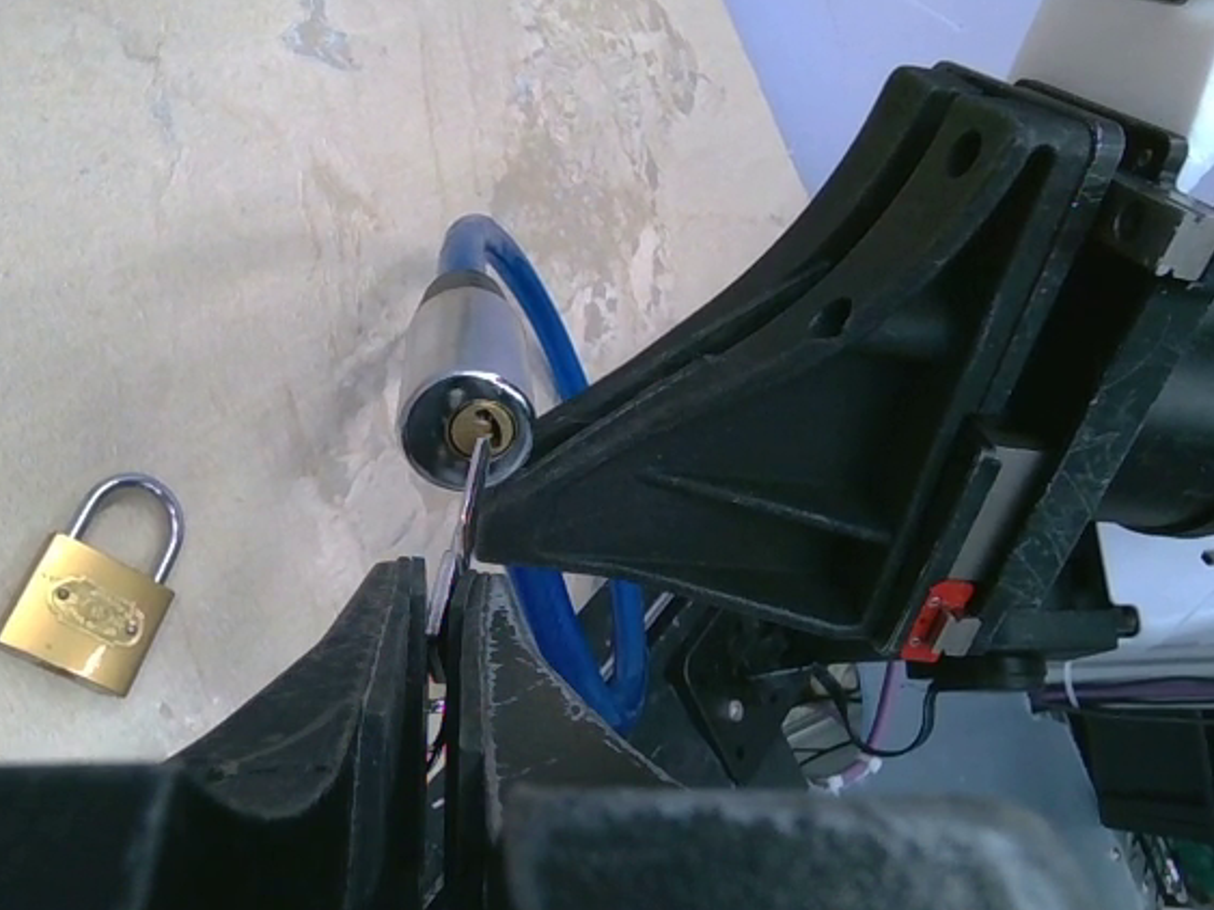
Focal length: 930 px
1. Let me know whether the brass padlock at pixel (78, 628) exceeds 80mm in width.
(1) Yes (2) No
(2)
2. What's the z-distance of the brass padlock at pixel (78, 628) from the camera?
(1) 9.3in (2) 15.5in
(1)
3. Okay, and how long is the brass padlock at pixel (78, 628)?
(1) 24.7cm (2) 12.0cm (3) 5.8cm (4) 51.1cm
(3)
